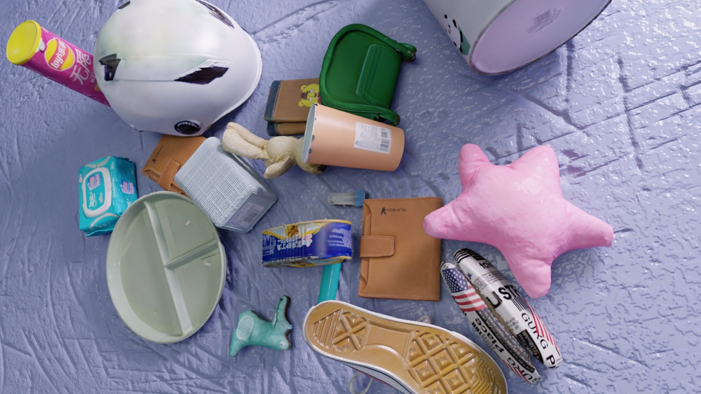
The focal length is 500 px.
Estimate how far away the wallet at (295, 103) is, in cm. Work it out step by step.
Edges: (292, 79), (292, 135)
Physical span ≈ 8.4 cm
Span in the image = 135 - 79 = 56 px
Depth = focal length * physical span / span in the image = 500 * 8.4 / 56 = 75.0 cm
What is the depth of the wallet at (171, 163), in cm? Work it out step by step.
Edges: (182, 136), (165, 190)
Physical span ≈ 9.3 cm
Span in the image = sqrt((182 - 165)^2 + (190 - 136)^2) = 57 px
Depth = focal length * physical span / span in the image = 500 * 9.3 / 57 = 81.6 cm
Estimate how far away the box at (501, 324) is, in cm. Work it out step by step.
Edges: (458, 249), (554, 368)
Physical span ≈ 17.2 cm
Span in the image = sqrt((554 - 458)^2 + (368 - 249)^2) = 153 px
Depth = focal length * physical span / span in the image = 500 * 17.2 / 153 = 56.2 cm
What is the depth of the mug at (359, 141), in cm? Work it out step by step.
Edges: (304, 132), (404, 145)
Physical span ≈ 13.1 cm
Span in the image = sqrt((404 - 304)^2 + (145 - 132)^2) = 101 px
Depth = focal length * physical span / span in the image = 500 * 13.1 / 101 = 64.9 cm
